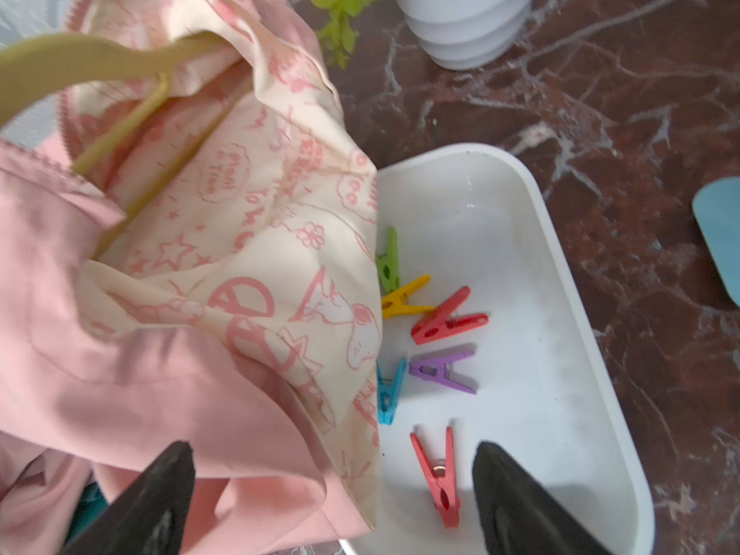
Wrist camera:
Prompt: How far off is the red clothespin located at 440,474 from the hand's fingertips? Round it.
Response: around 20 cm

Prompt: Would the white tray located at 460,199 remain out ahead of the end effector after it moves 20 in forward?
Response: no

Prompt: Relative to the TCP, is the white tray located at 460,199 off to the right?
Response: yes

